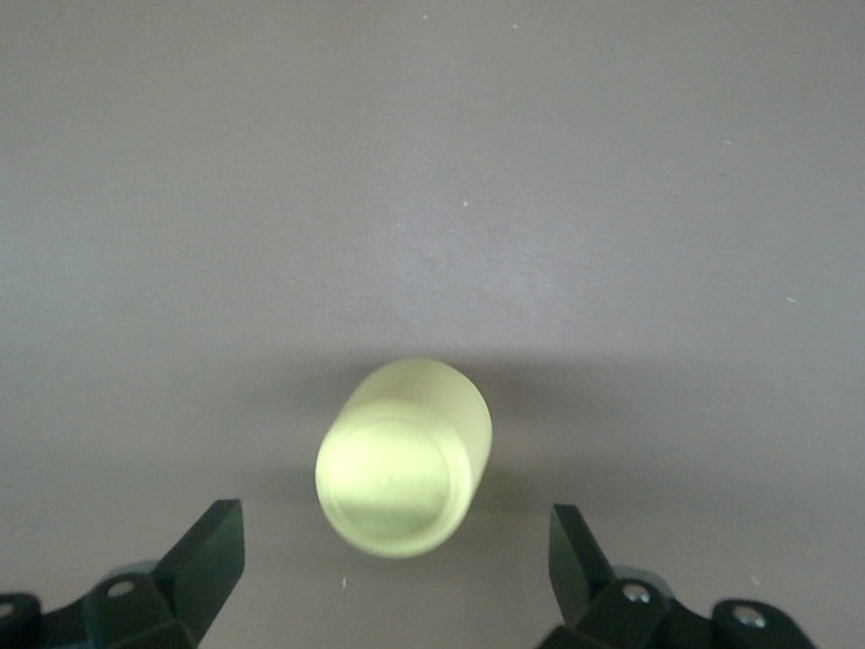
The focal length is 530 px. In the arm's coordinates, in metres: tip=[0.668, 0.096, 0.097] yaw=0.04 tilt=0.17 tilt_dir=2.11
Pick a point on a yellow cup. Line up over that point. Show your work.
Yellow cup: pixel (402, 457)
Going straight down, the gripper lands at: (408, 500)
Offset right in the image ≈ -0.001 m
Offset up in the image ≈ 0.015 m
Image right, in the arm's axes = (cos(yaw), sin(yaw)) = (cos(0.04), sin(0.04)) = (0.999, 0.040)
Image up, in the arm's axes = (-sin(yaw), cos(yaw)) = (-0.040, 0.999)
Move = offset right × image right + offset up × image up = -0.001 × (0.999, 0.040) + 0.015 × (-0.040, 0.999) = (-0.002, 0.015) m
New position = tip + move = (0.668, 0.096) + (-0.002, 0.015) = (0.666, 0.111) m
Distance to move = √((-0.002)² + 0.015²) = 0.015 m
Lined up already (within 0.02 m)? 0.015 < 0.02, so yes
